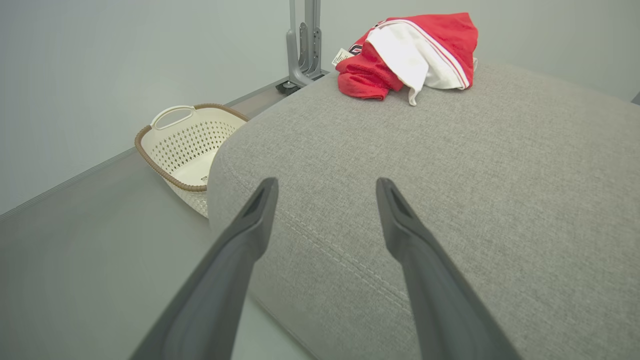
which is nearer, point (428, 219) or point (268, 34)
point (428, 219)
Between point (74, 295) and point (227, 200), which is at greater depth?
point (74, 295)
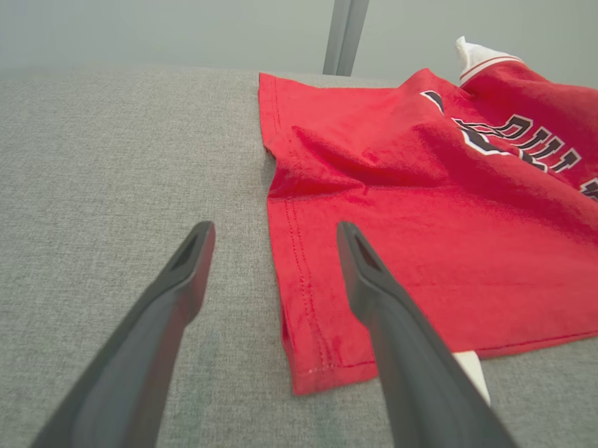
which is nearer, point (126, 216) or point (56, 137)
point (126, 216)
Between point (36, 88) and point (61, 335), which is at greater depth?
point (36, 88)
